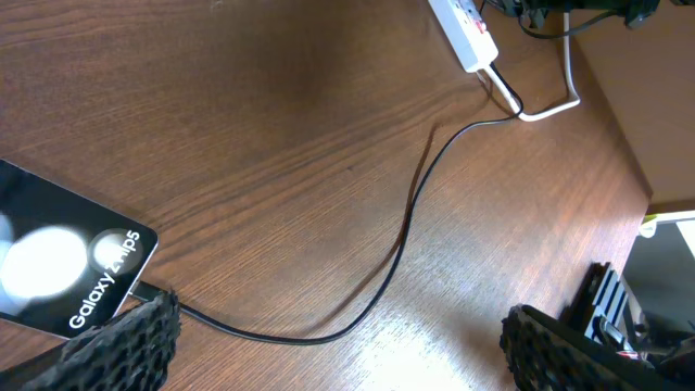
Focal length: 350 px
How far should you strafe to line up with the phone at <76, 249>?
15.4 cm to the left
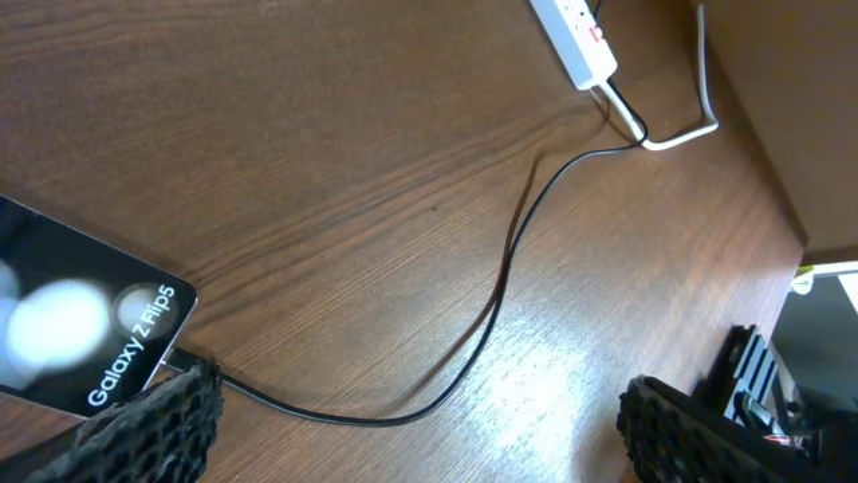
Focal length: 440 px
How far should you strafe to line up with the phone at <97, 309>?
15.3 cm to the left
